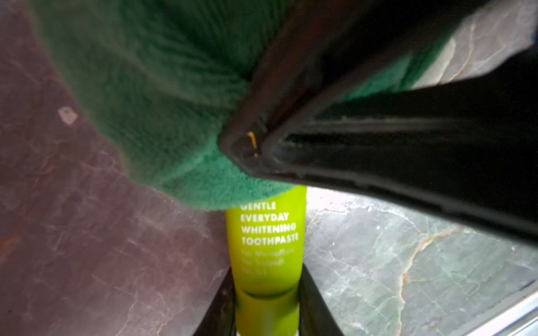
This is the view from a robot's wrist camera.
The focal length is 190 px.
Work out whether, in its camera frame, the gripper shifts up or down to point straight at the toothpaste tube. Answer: up
